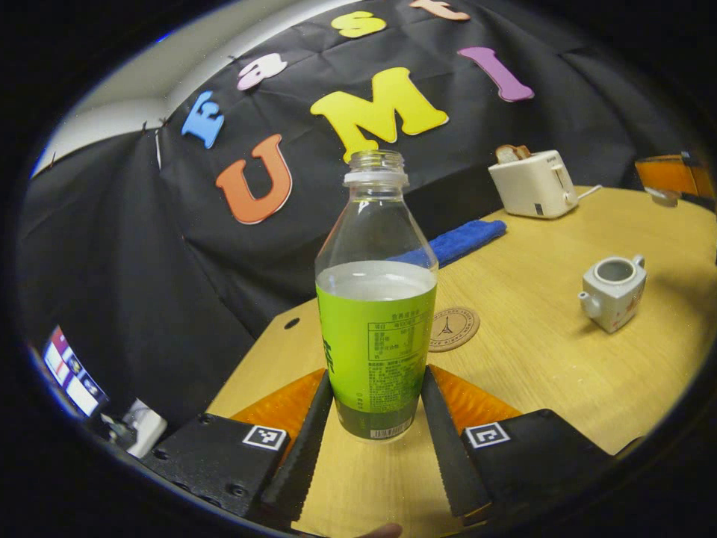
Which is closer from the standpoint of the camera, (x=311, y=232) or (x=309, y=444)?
(x=309, y=444)

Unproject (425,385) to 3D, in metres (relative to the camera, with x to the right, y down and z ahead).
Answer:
(0.038, 0.077, 0.119)

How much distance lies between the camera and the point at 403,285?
0.312ft

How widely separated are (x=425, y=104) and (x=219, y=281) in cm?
89.8

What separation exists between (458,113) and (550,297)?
586mm

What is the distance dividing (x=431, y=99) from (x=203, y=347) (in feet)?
3.619

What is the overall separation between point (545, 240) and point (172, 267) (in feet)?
3.439

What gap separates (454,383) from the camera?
0.356ft

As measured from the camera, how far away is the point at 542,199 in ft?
1.141

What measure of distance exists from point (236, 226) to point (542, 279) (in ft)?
2.614

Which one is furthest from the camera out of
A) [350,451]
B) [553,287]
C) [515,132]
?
[515,132]

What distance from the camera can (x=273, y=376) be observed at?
13.98 inches

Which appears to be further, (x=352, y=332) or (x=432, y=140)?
(x=432, y=140)

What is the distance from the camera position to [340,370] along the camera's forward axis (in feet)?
0.357

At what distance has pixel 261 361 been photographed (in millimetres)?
439

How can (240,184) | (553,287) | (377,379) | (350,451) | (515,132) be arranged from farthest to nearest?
(240,184) > (515,132) > (553,287) > (350,451) > (377,379)

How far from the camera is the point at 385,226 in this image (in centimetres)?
10.1

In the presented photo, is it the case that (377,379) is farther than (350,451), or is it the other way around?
(350,451)

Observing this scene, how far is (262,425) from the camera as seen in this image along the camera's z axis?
75mm

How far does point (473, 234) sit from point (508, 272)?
0.174 m

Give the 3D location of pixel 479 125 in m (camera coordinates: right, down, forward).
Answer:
(0.322, -0.456, 0.482)

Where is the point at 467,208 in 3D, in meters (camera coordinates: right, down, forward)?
(0.287, -0.187, 0.572)

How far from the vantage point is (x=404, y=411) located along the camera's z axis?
11.2 cm
